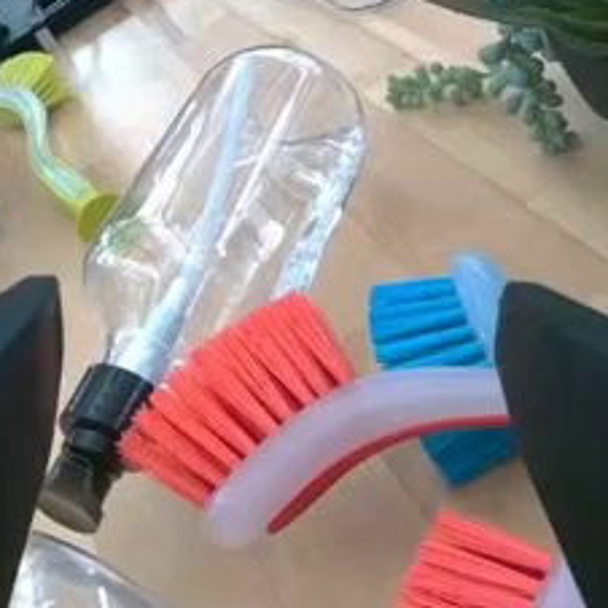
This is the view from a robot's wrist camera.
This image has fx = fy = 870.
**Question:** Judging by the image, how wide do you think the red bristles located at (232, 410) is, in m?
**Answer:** 0.033 m wide.

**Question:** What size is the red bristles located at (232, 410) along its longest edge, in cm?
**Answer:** It's about 6.7 cm long.

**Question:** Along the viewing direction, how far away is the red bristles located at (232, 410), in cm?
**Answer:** 23.7 cm from the camera.

